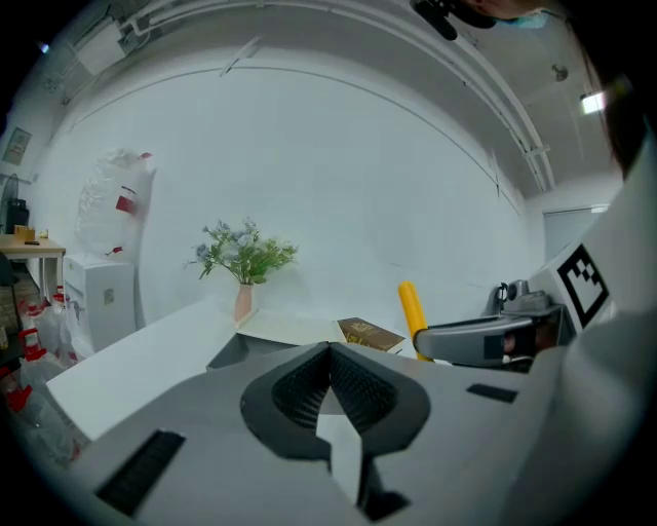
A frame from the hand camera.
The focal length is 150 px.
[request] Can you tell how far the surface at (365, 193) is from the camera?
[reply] 69.4 cm
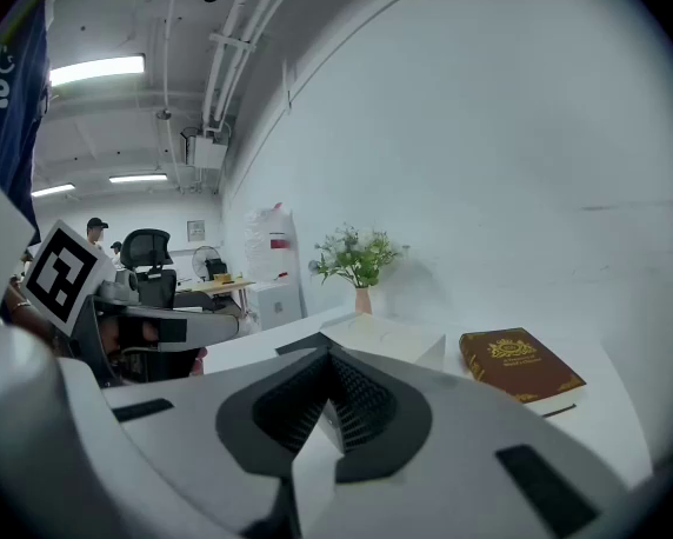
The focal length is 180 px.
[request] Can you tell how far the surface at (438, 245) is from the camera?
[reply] 49.5 cm
